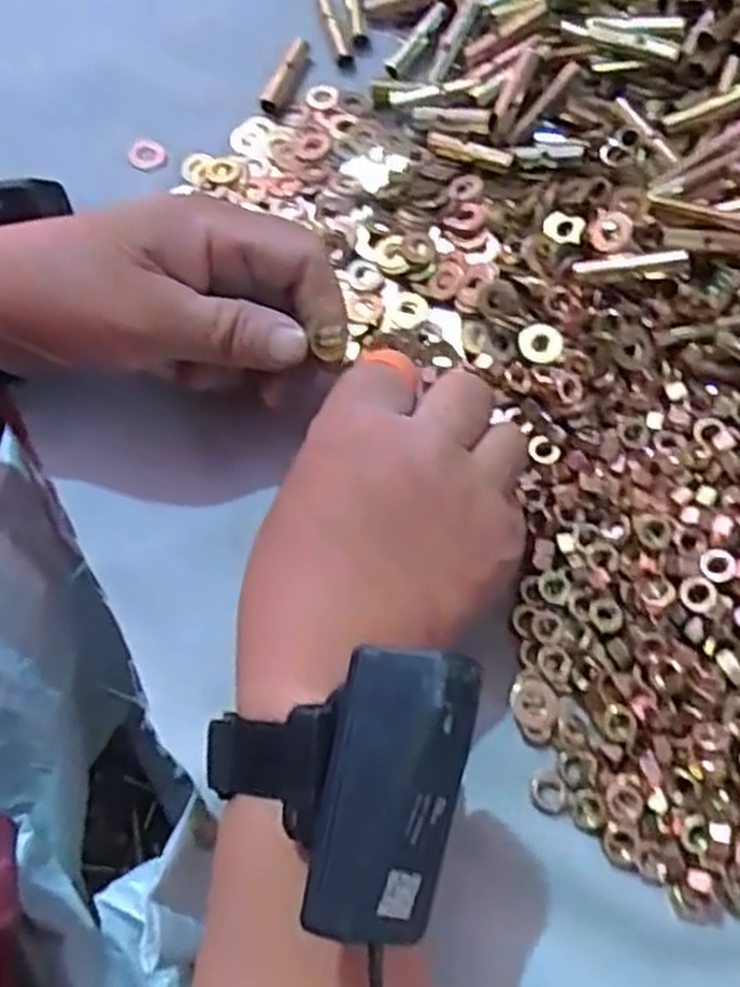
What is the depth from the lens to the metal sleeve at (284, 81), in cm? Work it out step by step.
Opposite edges: (308, 43), (266, 112)
True span parallel to the image plane ≈ 3.9 cm
Span in the image = √((308 − 266)² + (112 − 43)²) = 81 px
Focal length ≈ 850 px
Distance = focal length × true span ÷ span in the image = 850 × 3.9 ÷ 81 = 40.9 cm
